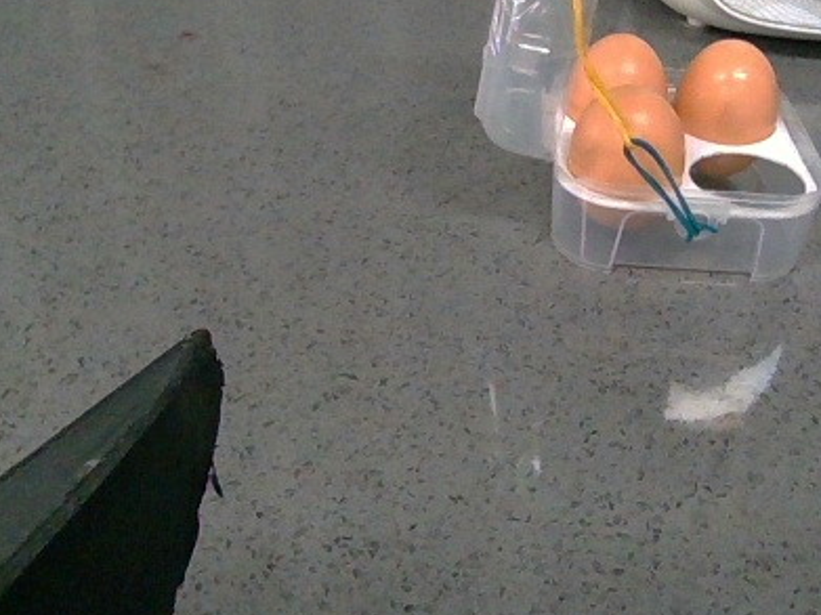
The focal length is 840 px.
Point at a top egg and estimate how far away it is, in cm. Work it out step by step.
Pixel: (727, 101)
Opposite edges: (679, 91), (777, 91)
Span in pixels = 777 - 679 = 98 px
Real span ≈ 3.9 cm
Depth = focal length * real span / span in pixels = 840 * 3.9 / 98 = 33.4 cm
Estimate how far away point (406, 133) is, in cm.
39.9
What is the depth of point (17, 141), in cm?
37.8
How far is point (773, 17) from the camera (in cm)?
47.3
